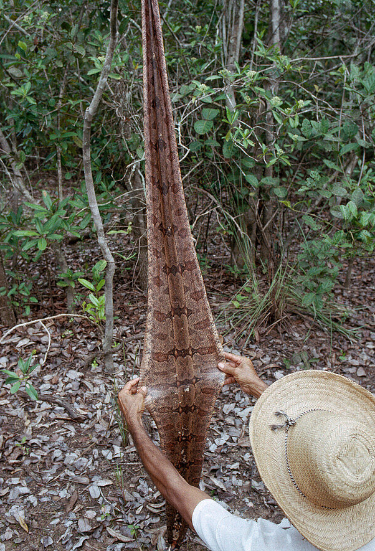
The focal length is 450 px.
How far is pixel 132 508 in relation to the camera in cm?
235

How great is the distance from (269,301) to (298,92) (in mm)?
1980

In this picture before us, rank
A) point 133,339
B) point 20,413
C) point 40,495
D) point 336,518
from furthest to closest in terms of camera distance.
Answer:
point 133,339 → point 20,413 → point 40,495 → point 336,518

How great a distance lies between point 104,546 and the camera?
2.16 metres

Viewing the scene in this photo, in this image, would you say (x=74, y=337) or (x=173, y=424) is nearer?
(x=173, y=424)

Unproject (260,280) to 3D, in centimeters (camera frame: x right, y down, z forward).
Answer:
(63, 4, 388)

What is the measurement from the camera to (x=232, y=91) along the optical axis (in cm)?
315

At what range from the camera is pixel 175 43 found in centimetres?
353

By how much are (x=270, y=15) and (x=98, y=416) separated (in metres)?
3.32

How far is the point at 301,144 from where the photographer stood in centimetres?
309

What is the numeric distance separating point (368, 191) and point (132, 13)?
1.88m

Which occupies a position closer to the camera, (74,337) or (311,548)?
(311,548)

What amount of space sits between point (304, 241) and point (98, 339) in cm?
171

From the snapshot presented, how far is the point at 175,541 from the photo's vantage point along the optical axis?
209cm

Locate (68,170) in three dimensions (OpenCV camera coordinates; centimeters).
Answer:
(-139, -123, 525)

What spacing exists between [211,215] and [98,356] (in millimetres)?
1692

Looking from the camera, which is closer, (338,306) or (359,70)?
(359,70)

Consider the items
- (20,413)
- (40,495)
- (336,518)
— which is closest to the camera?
(336,518)

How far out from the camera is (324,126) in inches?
113

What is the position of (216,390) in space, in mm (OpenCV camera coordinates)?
(111, 439, 1753)

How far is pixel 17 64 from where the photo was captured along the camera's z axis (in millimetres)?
2878

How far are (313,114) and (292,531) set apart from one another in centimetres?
299

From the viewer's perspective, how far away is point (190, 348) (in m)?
1.69
